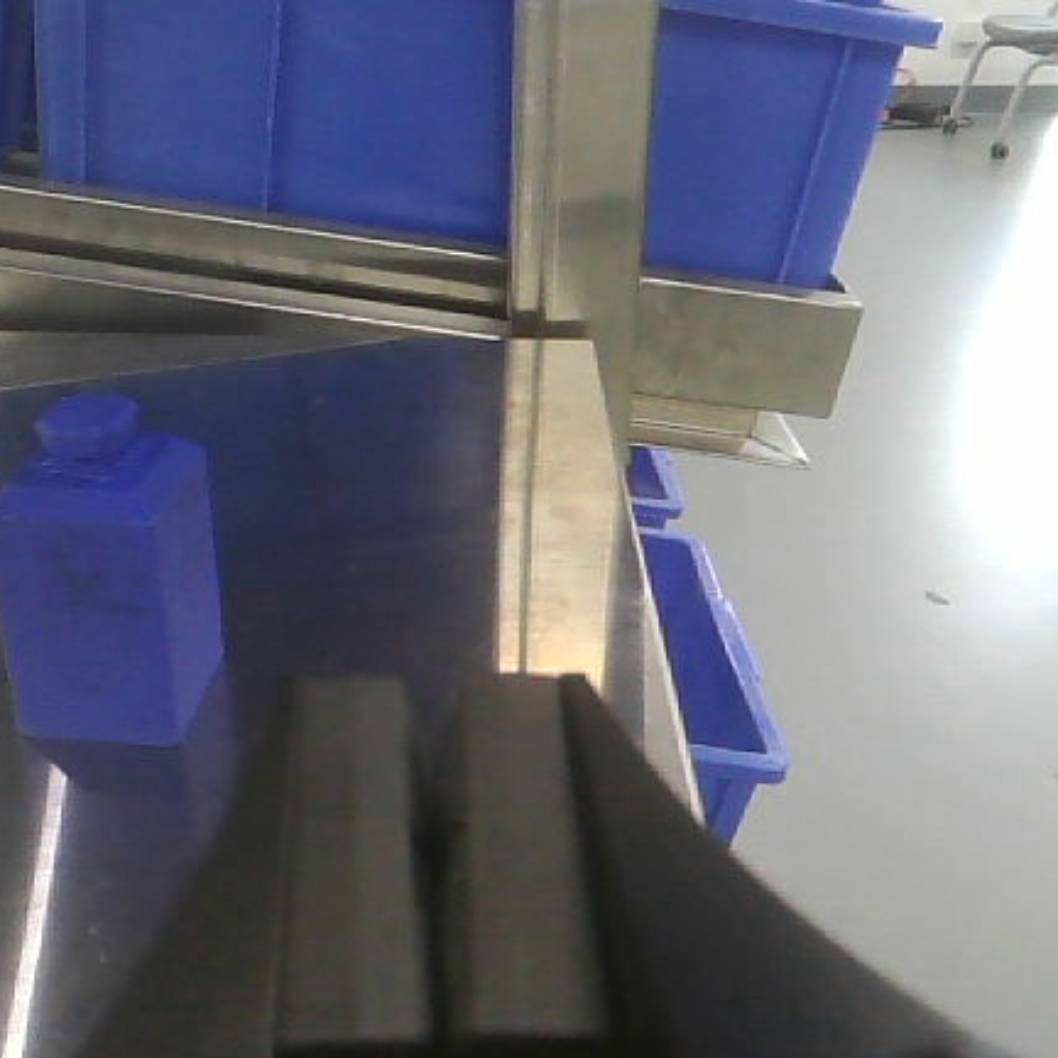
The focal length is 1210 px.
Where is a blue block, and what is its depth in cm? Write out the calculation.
Position in the image: (99, 537)
Opposite edges: (85, 394), (116, 741)
Apparent size = √((116 - 85)² + (741 - 394)²) = 348 px
Real size ≈ 9.2 cm
Distance from the camera = focal length × real size / apparent size = 1210 × 9.2 / 348 = 32.0 cm
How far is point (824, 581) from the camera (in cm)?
172.0
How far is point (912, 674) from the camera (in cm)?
152.9
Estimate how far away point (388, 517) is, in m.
0.432
